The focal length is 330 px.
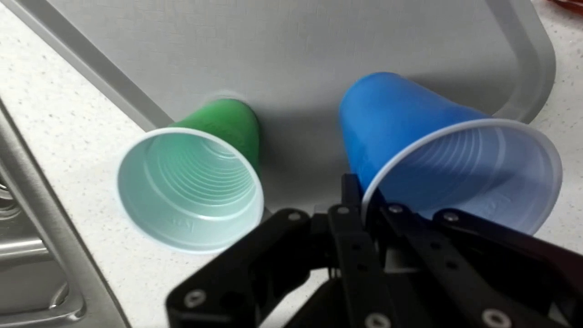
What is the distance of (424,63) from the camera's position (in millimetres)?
284

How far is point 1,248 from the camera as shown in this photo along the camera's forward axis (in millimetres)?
386

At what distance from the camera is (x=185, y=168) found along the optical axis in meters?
0.271

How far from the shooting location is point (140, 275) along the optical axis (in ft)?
1.307

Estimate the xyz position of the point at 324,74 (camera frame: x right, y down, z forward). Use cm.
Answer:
(2.6, -7.4, 28.9)

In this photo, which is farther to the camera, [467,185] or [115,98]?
[115,98]

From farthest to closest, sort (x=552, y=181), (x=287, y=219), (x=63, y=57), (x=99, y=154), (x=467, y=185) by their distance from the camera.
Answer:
(x=99, y=154) > (x=63, y=57) > (x=467, y=185) > (x=552, y=181) > (x=287, y=219)

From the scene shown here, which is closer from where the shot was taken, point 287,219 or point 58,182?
point 287,219

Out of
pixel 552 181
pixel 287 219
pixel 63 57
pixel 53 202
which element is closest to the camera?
pixel 287 219

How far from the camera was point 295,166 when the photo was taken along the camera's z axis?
1.078 feet

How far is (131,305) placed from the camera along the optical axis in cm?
42.1

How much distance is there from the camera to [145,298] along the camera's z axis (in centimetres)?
41.5

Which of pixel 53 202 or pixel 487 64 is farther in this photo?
pixel 53 202

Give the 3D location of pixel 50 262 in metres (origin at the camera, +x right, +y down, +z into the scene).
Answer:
(-0.292, 0.122, 0.398)

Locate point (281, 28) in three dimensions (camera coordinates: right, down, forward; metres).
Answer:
(-0.011, -0.108, 0.272)

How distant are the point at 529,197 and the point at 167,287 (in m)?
0.389

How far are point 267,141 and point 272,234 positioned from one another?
0.695 ft

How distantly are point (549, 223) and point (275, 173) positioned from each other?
0.300 meters

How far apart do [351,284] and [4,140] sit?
38.3 centimetres

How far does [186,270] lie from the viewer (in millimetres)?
393

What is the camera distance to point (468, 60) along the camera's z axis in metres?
0.282

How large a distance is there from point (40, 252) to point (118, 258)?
0.093 m

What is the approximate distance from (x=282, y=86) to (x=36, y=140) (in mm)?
245
